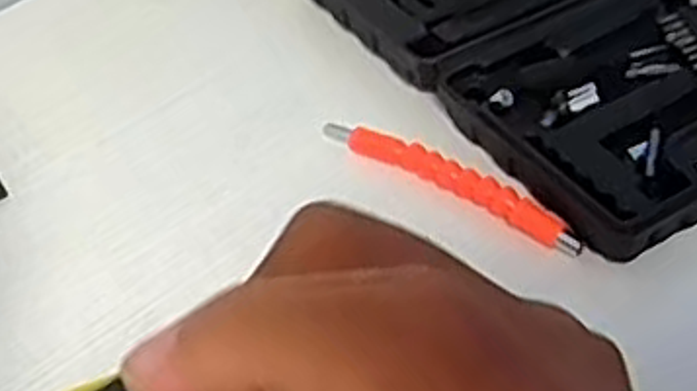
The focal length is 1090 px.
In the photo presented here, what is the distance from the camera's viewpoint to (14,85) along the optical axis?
702 mm

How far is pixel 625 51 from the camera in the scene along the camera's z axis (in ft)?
2.12

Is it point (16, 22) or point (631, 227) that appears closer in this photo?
point (631, 227)

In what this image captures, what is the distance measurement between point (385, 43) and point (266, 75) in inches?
3.05

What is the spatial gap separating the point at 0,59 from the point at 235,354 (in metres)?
0.63

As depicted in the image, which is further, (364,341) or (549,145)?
(549,145)

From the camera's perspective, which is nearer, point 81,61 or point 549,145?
point 549,145

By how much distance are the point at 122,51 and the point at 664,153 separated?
0.35 metres

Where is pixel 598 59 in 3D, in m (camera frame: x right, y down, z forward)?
(0.148, -0.080, 0.641)

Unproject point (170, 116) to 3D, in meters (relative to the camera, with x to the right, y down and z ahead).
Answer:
(-0.106, -0.047, 0.673)

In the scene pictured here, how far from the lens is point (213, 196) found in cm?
62.1

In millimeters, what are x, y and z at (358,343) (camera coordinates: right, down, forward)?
(1, 17, 123)

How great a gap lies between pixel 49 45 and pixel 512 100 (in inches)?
12.17

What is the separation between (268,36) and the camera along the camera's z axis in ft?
2.35

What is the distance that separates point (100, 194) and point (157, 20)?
0.15 m

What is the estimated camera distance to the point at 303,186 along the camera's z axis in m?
0.61

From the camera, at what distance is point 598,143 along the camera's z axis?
584 mm

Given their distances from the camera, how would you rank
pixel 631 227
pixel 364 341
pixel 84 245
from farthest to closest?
1. pixel 84 245
2. pixel 631 227
3. pixel 364 341

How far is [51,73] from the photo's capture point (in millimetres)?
708

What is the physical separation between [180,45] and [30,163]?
125 mm

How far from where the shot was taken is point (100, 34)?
0.73 m

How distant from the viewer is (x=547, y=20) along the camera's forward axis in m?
0.65

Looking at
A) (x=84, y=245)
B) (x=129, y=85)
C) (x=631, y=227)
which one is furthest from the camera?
(x=129, y=85)
